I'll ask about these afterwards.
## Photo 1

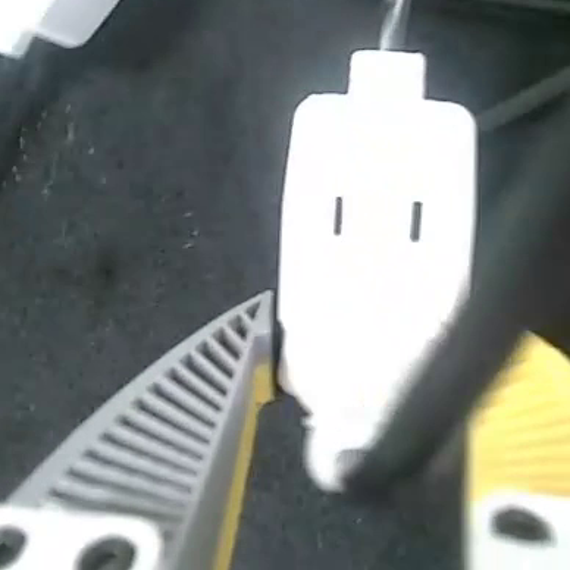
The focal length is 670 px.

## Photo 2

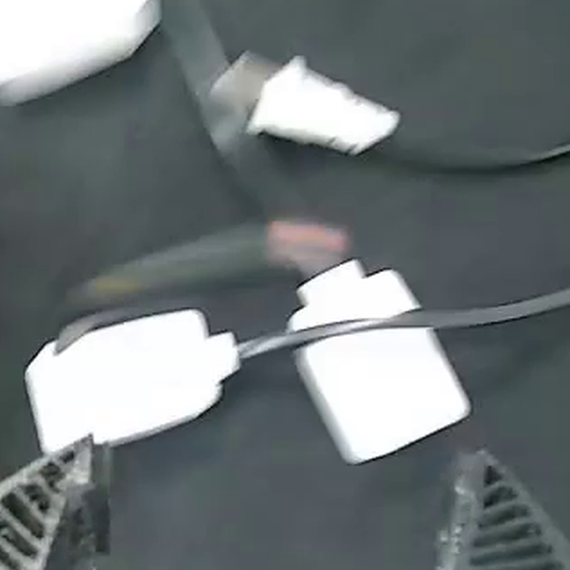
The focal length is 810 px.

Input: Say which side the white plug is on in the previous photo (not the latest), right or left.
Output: right
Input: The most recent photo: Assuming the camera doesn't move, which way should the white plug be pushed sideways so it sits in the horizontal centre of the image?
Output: right
